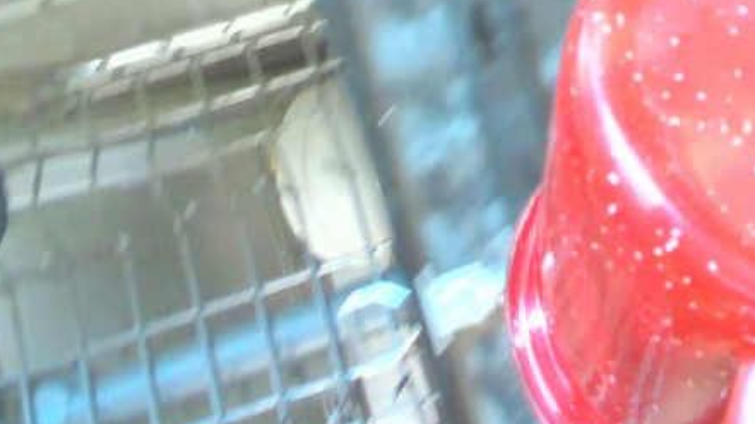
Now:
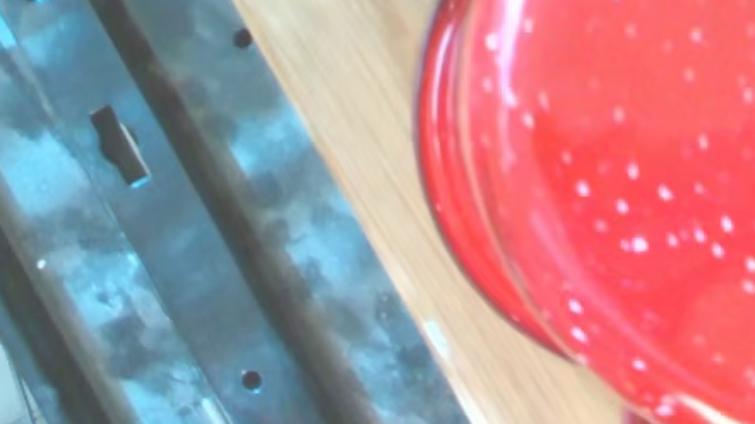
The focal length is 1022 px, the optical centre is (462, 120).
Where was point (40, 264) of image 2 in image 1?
[386, 115]
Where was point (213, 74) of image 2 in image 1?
[540, 7]
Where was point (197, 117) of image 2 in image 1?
[525, 34]
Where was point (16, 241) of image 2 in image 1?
[371, 95]
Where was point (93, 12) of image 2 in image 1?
out of view
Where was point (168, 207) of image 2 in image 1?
[504, 87]
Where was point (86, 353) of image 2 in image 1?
[407, 186]
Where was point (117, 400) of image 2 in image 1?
[422, 226]
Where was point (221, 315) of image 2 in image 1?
[528, 171]
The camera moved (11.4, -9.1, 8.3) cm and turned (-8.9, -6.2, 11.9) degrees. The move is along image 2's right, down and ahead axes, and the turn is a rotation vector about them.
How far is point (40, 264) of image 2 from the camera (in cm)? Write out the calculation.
In image 1: (386, 115)
Lens distortion: small
With the camera's turn undone = (386, 115) rotated by (8.9, 6.2, -11.9) degrees = (480, -39)
Parallax in x = 480 - 40 = 440 px
Pixels from centre = 480 - 462 = 18 px
Depth = (focal length * move right - pixels from centre * move ahead) / parallax = (1022 * 11.4 - 18 * 8.3) / 440 = (11650.8 - 149.4) / 440 = 11501.4 / 440 = 26.1 cm
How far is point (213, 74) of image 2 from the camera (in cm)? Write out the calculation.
In image 1: (540, 7)
Lens distortion: small
With the camera's turn undone = (540, 7) rotated by (8.9, 6.2, -11.9) degrees = (613, -186)
Parallax in x = 613 - 213 = 400 px
Pixels from centre = 613 - 462 = 151 px
Depth = (focal length * move right - pixels from centre * move ahead) / parallax = (1022 * 11.4 - 151 * 8.3) / 400 = (11650.8 - 1253.3) / 400 = 10397.5 / 400 = 26.0 cm
